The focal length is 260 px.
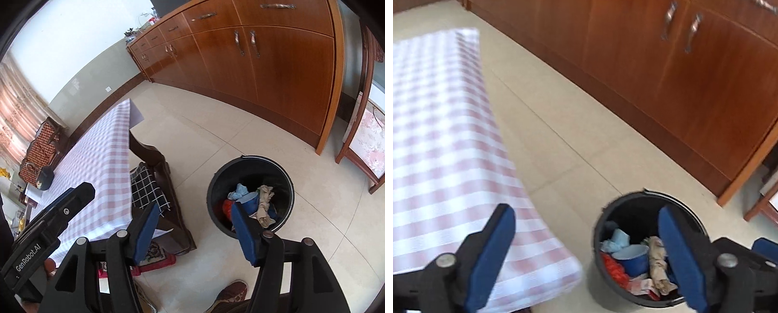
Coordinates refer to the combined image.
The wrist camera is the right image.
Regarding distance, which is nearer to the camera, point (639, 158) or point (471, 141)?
point (471, 141)

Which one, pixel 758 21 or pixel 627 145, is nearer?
pixel 758 21

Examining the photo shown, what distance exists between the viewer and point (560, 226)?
0.72 m

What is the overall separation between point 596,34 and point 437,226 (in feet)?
3.11

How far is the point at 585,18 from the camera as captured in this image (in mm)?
950

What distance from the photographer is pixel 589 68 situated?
1072 mm

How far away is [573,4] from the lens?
95.4 cm

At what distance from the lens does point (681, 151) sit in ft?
2.96

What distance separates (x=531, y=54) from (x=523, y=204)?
50.79 inches

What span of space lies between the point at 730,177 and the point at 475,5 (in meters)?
2.06

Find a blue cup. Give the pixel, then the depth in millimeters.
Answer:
[635,256], 530 millimeters

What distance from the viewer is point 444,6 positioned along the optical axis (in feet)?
6.22

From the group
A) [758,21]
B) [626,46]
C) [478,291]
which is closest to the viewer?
[478,291]

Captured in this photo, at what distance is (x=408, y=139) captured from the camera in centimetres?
25.7

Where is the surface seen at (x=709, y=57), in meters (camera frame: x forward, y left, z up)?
(0.661, -0.364, 0.286)

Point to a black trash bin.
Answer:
(613, 294)

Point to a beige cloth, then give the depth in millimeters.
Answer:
(656, 256), 534 millimeters

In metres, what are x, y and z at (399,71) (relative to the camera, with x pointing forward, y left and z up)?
(0.347, 0.320, 0.141)

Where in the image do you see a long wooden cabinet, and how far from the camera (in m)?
(656,21), 0.735 m

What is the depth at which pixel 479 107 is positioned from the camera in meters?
0.33

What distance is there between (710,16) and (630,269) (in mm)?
690

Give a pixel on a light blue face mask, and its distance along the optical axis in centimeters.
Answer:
(618,239), 58.1 centimeters
